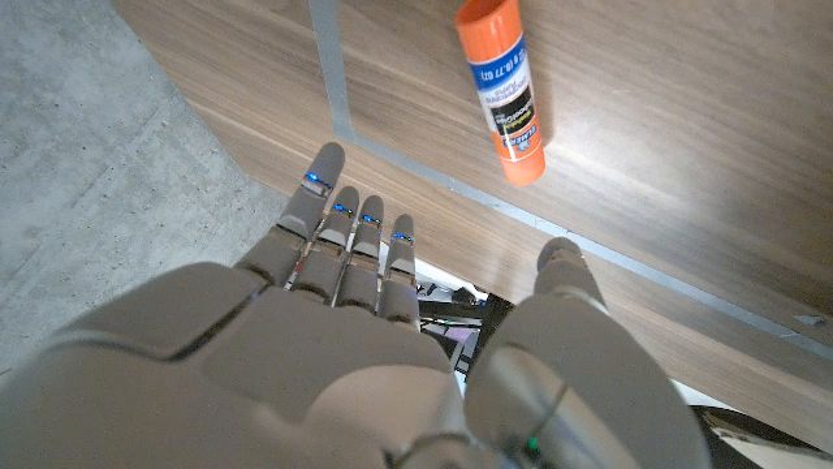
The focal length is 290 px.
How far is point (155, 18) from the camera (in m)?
0.25
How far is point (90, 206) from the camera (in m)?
0.31
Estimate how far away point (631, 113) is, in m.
0.15
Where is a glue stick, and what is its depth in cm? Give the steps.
Pixel: (504, 89)
Endpoints: (478, 96), (532, 86)
Size in pixels = √((532 − 478)² + (96 − 86)²) = 55 px
Real size ≈ 2.6 cm
Depth = focal length × real size / size in pixels = 290 × 2.6 / 55 = 13.7 cm
